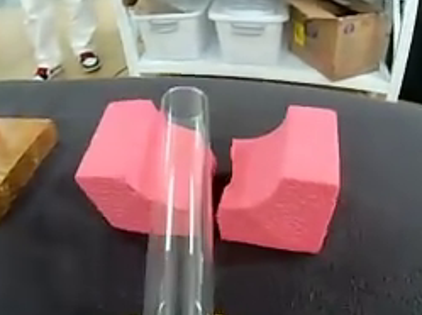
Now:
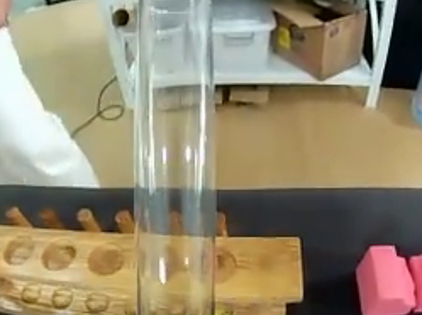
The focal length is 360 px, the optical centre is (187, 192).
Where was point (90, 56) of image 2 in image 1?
[113, 44]
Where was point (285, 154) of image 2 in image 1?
hidden
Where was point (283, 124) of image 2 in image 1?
hidden
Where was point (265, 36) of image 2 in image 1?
[277, 28]
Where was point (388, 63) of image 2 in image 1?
[408, 71]
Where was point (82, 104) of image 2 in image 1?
hidden
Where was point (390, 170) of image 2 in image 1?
hidden
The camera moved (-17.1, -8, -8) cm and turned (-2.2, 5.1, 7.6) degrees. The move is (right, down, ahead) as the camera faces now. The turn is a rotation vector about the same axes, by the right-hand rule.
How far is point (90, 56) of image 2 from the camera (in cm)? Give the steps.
Match in image 1: (113, 44)
Lens distortion: too large to triangulate
Depth ≈ 212.1 cm
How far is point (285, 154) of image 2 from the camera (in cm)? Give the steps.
Match in image 1: hidden, so can't triangulate
Depth ≈ 137.4 cm
